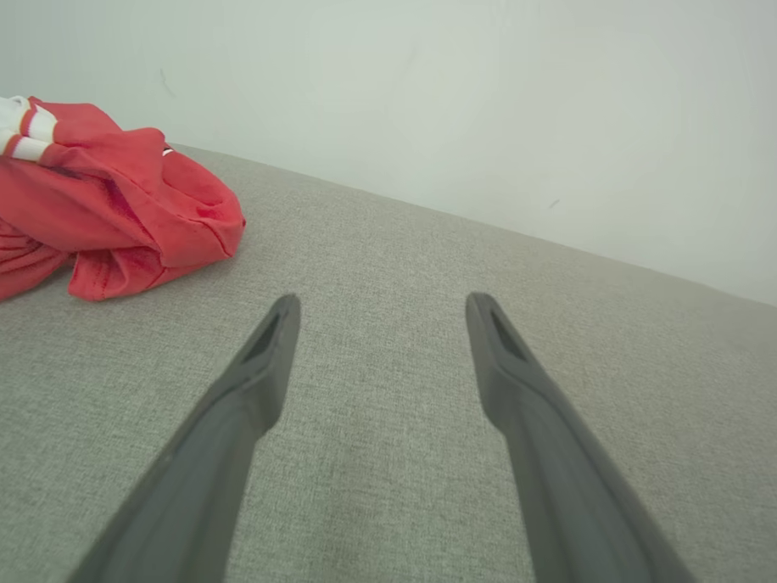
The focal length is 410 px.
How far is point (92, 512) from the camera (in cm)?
16.0
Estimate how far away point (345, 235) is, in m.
0.349
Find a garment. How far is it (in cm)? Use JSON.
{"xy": [81, 195], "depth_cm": 20.0}
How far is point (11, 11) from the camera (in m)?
0.527
